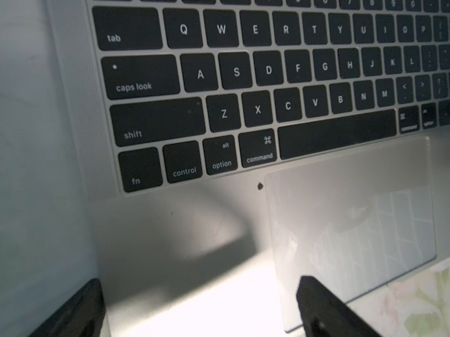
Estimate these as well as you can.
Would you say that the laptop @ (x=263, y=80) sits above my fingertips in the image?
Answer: Yes
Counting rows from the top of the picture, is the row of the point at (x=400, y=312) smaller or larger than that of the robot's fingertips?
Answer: Larger
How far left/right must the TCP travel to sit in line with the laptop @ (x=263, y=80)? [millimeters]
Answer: Right by 33mm
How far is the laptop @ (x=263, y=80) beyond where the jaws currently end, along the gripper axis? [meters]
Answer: 0.058m
